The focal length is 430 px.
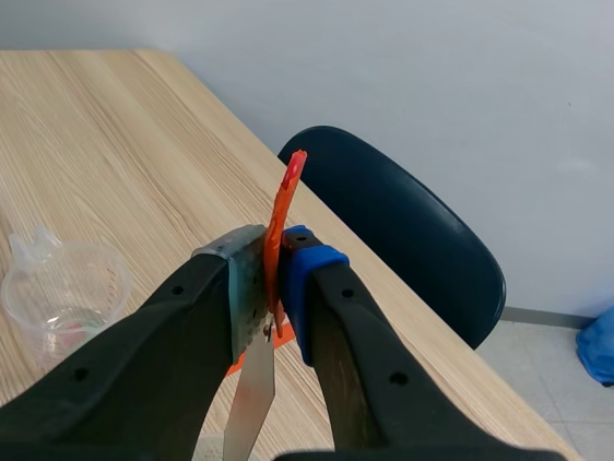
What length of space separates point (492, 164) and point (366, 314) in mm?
1184

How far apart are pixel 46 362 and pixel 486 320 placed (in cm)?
50.1

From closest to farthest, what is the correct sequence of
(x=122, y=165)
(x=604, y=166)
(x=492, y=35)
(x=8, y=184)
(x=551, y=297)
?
1. (x=8, y=184)
2. (x=122, y=165)
3. (x=492, y=35)
4. (x=604, y=166)
5. (x=551, y=297)

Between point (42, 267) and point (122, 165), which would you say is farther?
point (122, 165)

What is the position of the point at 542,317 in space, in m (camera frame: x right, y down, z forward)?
(0.957, 0.353, 1.703)

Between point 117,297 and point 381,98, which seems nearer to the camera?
point 117,297

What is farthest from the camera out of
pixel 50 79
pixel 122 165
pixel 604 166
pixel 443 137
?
pixel 604 166

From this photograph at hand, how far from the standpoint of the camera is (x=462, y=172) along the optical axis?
3.780ft

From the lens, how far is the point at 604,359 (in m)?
1.593

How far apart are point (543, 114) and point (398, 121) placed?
1.203ft

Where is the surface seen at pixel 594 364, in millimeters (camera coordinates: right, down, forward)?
(1122, 522, 1621)

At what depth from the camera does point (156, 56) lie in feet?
2.782

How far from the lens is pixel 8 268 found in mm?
440

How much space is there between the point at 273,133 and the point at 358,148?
1.242 feet

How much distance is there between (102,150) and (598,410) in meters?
1.822

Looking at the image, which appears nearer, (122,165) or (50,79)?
(122,165)

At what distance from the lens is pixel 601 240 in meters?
1.392

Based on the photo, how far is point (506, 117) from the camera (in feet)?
3.406

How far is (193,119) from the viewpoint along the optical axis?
734mm

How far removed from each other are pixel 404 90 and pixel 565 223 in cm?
75.5

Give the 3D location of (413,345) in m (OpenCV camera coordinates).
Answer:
(0.132, 0.143, 0.526)

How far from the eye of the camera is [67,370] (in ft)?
0.210

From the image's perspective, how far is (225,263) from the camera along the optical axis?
0.328 ft
